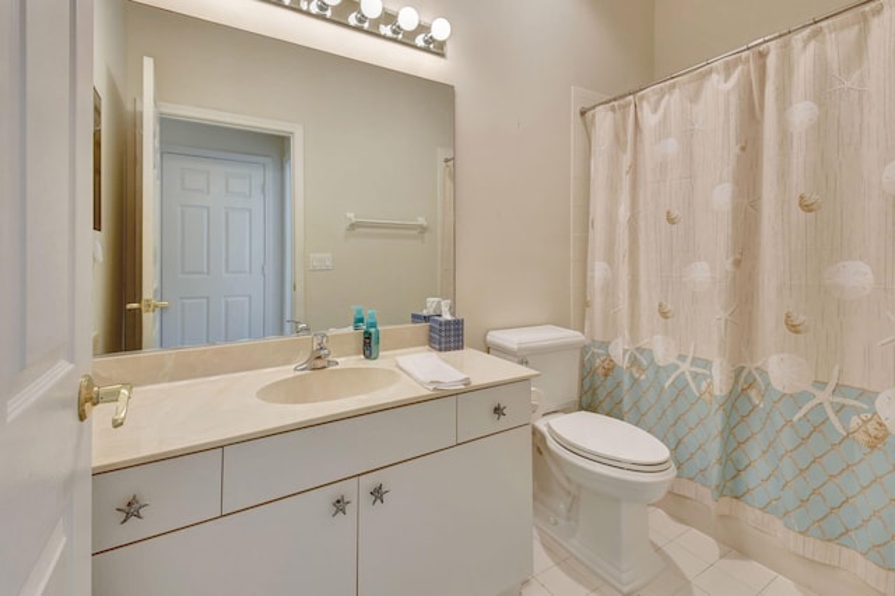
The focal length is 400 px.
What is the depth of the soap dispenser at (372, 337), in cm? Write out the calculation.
Edge pixels: (371, 309), (371, 359)
True span ≈ 18.3 cm
Apparent span = 359 - 309 = 50 px
Distance = focal length × true span / apparent span = 400 × 18.3 / 50 = 146.4 cm
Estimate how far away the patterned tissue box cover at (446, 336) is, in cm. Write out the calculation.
Edge pixels: (428, 333), (464, 333)
True span ≈ 14.2 cm
Apparent span = 464 - 428 = 36 px
Distance = focal length × true span / apparent span = 400 × 14.2 / 36 = 157.8 cm
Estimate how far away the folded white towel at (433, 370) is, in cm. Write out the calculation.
Edge pixels: (396, 358), (470, 384)
True span ≈ 24.6 cm
Apparent span = √((470 - 396)² + (384 - 358)²) = 78 px
Distance = focal length × true span / apparent span = 400 × 24.6 / 78 = 126.2 cm
